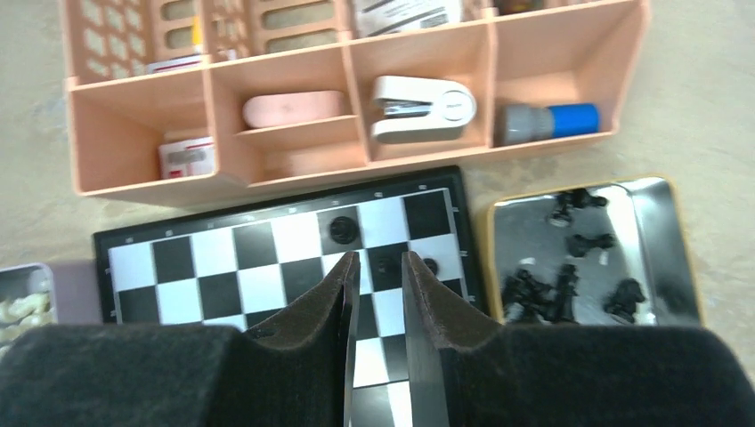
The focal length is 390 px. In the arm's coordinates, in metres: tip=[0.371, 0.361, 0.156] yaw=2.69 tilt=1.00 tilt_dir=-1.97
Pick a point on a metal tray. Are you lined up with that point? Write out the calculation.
Metal tray: pixel (654, 231)
Where the gripper would land if lowered vertically: (396, 260)
Offset right in the picture ≈ 0.175 m
Offset up in the picture ≈ 0.019 m
Picture right, in the arm's axes = (cos(yaw), sin(yaw)) = (cos(2.69), sin(2.69)) = (-0.900, 0.436)
Picture up, in the arm's axes = (-sin(yaw), cos(yaw)) = (-0.436, -0.900)
Move = offset right × picture right + offset up × picture up = 0.175 × (-0.900, 0.436) + 0.019 × (-0.436, -0.900) = (-0.166, 0.059) m
Goal = tip + move = (0.371, 0.361) + (-0.166, 0.059) = (0.205, 0.420) m
Distance to move = √((-0.166)² + 0.059²) = 0.176 m
Lined up (within 0.02 m)? 0.176 ≥ 0.02, so no
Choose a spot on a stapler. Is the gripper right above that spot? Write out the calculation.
Stapler: pixel (418, 107)
Where the gripper would land if lowered vertically: (396, 260)
Offset right in the picture ≈ 0.016 m
Offset up in the picture ≈ 0.096 m
Picture right, in the arm's axes = (cos(yaw), sin(yaw)) = (cos(2.69), sin(2.69)) = (-0.900, 0.436)
Picture up, in the arm's axes = (-sin(yaw), cos(yaw)) = (-0.436, -0.900)
Move = offset right × picture right + offset up × picture up = 0.016 × (-0.900, 0.436) + 0.096 × (-0.436, -0.900) = (-0.056, -0.079) m
Goal = tip + move = (0.371, 0.361) + (-0.056, -0.079) = (0.315, 0.282) m
Distance to move = √((-0.056)² + (-0.079)²) = 0.097 m
Lined up (within 0.02 m)? 0.097 ≥ 0.02, so no
